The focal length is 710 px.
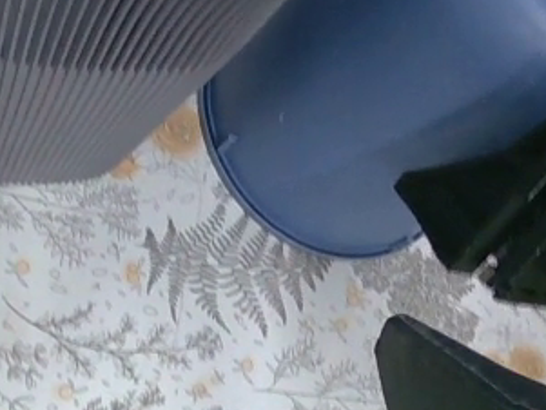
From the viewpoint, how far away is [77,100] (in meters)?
0.34

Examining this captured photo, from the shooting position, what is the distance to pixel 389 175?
0.46 metres

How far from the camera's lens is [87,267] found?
0.48 meters

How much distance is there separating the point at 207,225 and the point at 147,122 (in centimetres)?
14.9

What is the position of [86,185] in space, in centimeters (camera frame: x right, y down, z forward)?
(-13.6, -1.4, 50.2)

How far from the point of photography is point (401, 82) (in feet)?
1.32

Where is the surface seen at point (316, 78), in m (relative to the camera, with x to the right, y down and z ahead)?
(0.026, -0.077, 0.445)

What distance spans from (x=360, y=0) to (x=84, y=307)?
26.5 cm

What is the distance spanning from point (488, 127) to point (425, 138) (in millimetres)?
36

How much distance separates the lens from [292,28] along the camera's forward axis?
18.03 inches

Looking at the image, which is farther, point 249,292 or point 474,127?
point 249,292

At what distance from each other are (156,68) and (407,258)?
1.151 feet

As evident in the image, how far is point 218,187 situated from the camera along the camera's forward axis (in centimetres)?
54.9

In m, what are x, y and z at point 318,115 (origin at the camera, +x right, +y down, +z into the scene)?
(0.028, -0.057, 0.458)

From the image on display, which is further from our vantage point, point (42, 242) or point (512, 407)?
point (42, 242)

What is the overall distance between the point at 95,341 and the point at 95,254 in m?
0.06

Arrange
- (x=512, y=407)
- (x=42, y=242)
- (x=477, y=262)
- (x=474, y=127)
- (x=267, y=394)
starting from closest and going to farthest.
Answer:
(x=512, y=407) → (x=477, y=262) → (x=474, y=127) → (x=42, y=242) → (x=267, y=394)

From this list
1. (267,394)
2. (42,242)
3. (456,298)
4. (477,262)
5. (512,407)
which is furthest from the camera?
(456,298)

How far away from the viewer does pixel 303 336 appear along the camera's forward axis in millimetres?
545

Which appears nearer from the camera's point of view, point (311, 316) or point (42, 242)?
point (42, 242)

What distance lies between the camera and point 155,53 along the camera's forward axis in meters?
0.31

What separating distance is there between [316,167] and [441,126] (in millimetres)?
102

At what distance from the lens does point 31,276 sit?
1.525 feet
